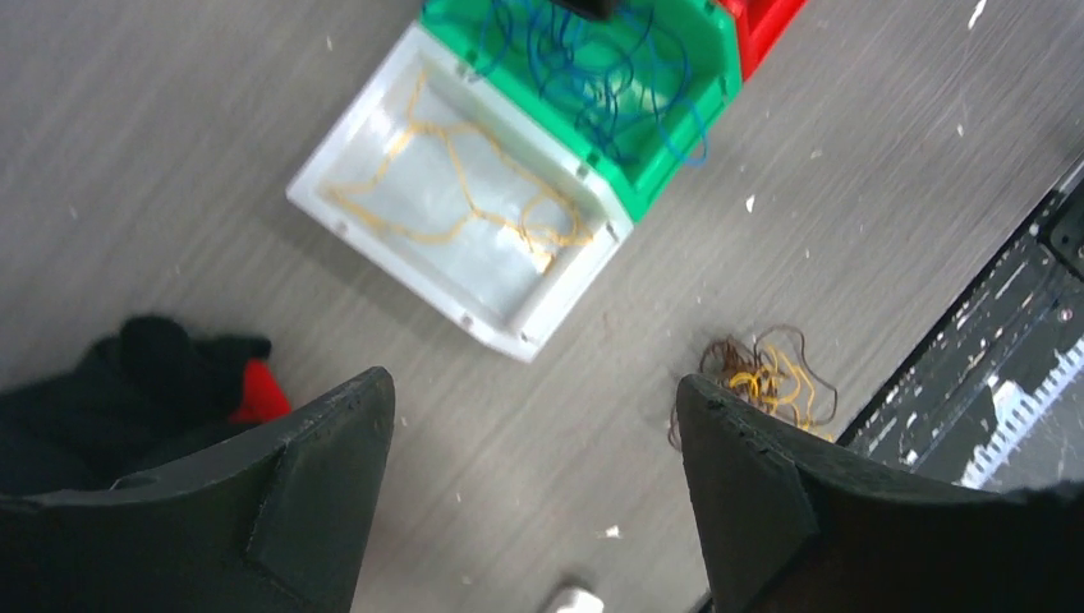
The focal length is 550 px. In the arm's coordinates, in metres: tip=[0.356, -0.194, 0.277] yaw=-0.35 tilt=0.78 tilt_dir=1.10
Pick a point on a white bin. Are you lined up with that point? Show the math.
White bin: pixel (503, 267)
Where the gripper would land, going straight down: (495, 300)
Error right in the picture ≈ 0.005 m
Error up in the picture ≈ 0.023 m
Picture right, in the arm's axes = (cos(yaw), sin(yaw)) = (cos(-0.35), sin(-0.35)) = (0.939, -0.343)
Picture up, in the arm's axes = (-sin(yaw), cos(yaw)) = (0.343, 0.939)
Move = error right × picture right + error up × picture up = 0.005 × (0.939, -0.343) + 0.023 × (0.343, 0.939) = (0.013, 0.020) m
Target = tip + move = (0.356, -0.194) + (0.013, 0.020) = (0.369, -0.174) m
Length of the move = √(0.013² + 0.020²) = 0.024 m
Lined up (within 0.02 m)? 0.024 ≥ 0.02, so no
